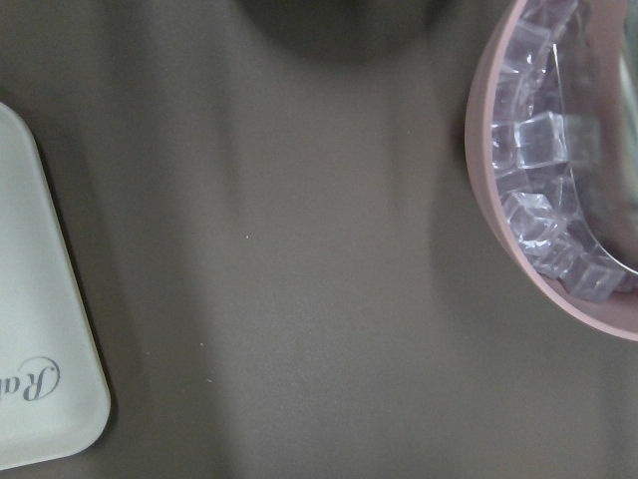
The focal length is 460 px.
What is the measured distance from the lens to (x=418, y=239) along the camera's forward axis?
0.950 ft

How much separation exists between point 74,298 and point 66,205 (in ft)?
0.186

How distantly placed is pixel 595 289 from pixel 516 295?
0.238 ft

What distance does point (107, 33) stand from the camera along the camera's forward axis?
0.256 m

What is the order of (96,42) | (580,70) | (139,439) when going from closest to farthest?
(580,70), (96,42), (139,439)

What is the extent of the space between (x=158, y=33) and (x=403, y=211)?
175 mm

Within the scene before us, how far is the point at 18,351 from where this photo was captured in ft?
0.932

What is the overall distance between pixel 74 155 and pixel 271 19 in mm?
137

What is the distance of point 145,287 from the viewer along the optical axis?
0.928ft

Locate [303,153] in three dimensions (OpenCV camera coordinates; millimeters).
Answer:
(-10, -51, 275)

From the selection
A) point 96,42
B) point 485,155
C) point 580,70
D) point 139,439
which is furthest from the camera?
point 139,439

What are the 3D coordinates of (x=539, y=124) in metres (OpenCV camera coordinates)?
(0.108, -0.056, 0.226)

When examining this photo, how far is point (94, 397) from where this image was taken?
29.2 cm

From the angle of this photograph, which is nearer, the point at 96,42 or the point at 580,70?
the point at 580,70

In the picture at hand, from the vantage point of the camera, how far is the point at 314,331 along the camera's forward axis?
0.296 m

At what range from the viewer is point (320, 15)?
262 millimetres

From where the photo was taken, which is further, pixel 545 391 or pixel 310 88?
pixel 545 391

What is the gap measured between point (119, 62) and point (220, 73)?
57 mm

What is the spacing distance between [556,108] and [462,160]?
0.065m

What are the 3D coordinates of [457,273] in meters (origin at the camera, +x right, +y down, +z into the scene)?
(0.088, 0.023, 0.295)

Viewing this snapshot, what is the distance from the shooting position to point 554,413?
1.046 ft

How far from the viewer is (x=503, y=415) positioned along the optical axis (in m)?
0.316
